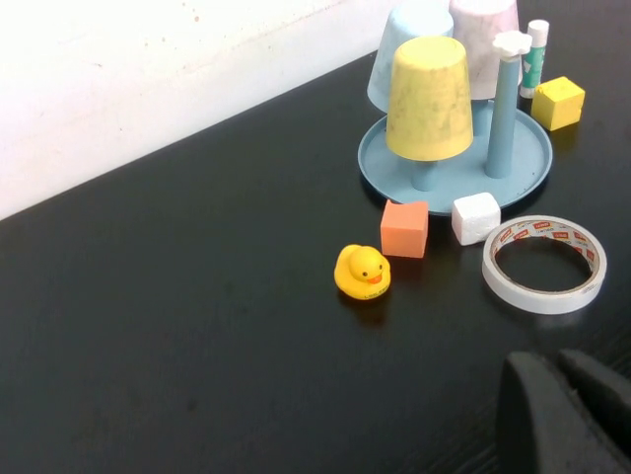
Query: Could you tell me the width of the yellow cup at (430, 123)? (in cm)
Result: Edge to edge, the yellow cup at (430, 123) spans 6.8 centimeters.
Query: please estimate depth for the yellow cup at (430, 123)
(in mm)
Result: The estimated depth of the yellow cup at (430, 123) from the camera is 517 millimeters.
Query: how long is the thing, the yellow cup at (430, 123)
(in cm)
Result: Measured end to end, the yellow cup at (430, 123) is approximately 10.4 centimeters.
